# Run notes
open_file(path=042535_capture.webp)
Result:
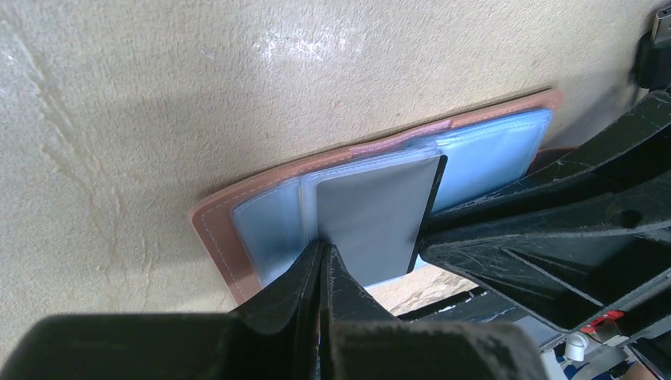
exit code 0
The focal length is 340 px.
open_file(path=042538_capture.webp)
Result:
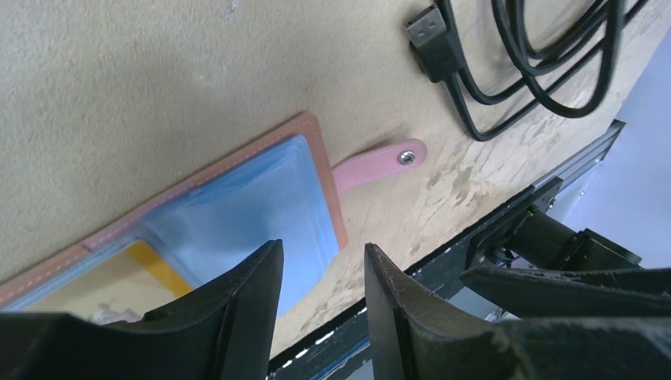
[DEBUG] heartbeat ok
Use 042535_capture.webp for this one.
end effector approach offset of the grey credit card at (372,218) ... 0.009 meters
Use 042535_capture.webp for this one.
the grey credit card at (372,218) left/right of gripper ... right
